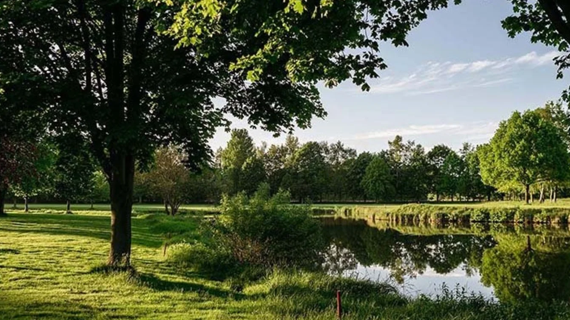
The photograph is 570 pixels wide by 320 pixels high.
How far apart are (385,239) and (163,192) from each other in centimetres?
2482

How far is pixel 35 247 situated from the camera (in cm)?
1834

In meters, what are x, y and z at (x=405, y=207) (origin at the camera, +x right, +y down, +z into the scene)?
(13.41, 5.25, 48.25)

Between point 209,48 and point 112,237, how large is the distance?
7.89 metres

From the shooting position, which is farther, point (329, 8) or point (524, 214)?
point (524, 214)

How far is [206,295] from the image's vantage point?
10.7m

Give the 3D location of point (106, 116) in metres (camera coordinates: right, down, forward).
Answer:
(-4.38, -1.07, 11.11)

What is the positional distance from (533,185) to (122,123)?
57.4 metres

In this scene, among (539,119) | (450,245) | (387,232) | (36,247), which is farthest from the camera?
(539,119)

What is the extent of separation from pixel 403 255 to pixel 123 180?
16.5m

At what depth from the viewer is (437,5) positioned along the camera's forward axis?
8831 mm

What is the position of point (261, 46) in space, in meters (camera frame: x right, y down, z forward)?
(-0.53, -2.57, 10.06)

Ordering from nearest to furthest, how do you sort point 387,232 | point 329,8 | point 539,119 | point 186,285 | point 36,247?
point 329,8 → point 186,285 → point 36,247 → point 387,232 → point 539,119

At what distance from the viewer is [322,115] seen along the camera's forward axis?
15.1 metres

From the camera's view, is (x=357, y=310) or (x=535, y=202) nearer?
(x=357, y=310)

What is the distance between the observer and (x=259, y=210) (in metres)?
17.6

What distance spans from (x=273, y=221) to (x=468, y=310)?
934cm

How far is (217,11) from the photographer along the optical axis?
20.9 feet

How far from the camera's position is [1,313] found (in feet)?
27.8

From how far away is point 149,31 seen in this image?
529 inches

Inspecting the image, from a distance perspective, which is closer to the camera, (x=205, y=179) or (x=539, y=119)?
(x=539, y=119)

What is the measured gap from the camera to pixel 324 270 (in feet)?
60.0

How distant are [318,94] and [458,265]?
40.1 ft
